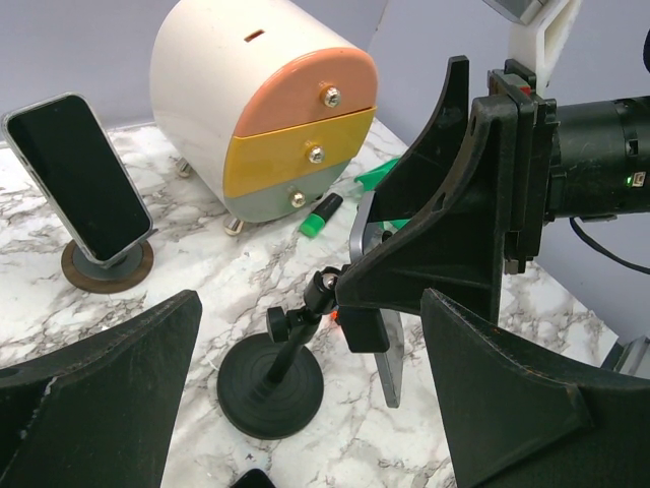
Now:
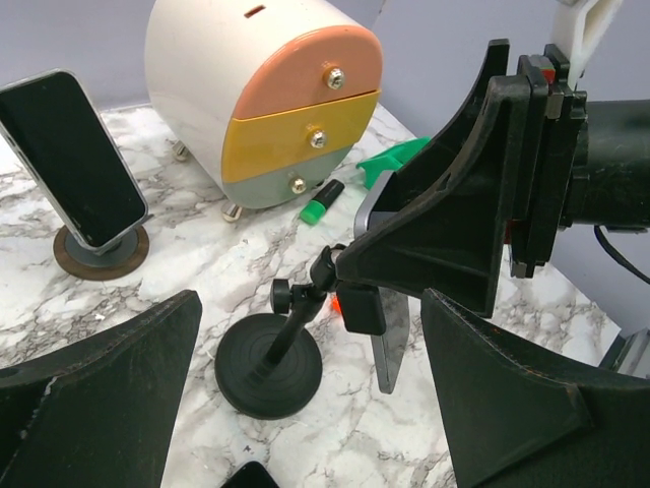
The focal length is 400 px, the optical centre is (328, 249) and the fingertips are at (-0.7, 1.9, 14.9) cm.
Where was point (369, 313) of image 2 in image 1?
[370, 330]
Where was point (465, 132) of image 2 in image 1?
[440, 142]
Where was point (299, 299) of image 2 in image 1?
[295, 324]
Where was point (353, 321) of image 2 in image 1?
[356, 340]
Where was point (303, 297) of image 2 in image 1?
[299, 321]
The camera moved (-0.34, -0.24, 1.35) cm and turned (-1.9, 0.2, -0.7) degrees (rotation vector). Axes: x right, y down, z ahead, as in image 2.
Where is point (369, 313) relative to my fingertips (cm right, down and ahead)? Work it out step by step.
Match in image 1: (370, 330)
Lens distortion: small
Corrected for the turn = (370, 330) rotated by (1.9, -0.2, 0.7) degrees = (367, 317)
Parallax in y = 317 - 313 = 4 px, too small to triangulate
Depth ~ 23.2 cm
Right of the camera = (x - centre x) * depth / focal length = (369 - 328) * 23.2 / 400 = 2.4 cm
Down from the camera = (y - centre y) * depth / focal length = (313 - 249) * 23.2 / 400 = 3.7 cm
From the fingertips = (right, down, depth) - fingertips = (2.4, 3.7, 23.2) - (-0.7, 1.9, 14.9) = (3.1, 1.8, 8.3) cm
Would the fingertips close on that exact spot? no
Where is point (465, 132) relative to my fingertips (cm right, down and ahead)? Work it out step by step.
Match in image 1: (440, 142)
Lens distortion: too large to triangulate
Depth ~ 23.0 cm
Right of the camera = (x - centre x) * depth / focal length = (465 - 328) * 23.0 / 400 = 7.9 cm
Down from the camera = (y - centre y) * depth / focal length = (132 - 249) * 23.0 / 400 = -6.7 cm
From the fingertips = (right, down, depth) - fingertips = (7.9, -6.7, 23.0) - (-0.7, 1.9, 14.9) = (8.6, -8.6, 8.1) cm
Would the fingertips close on that exact spot? no
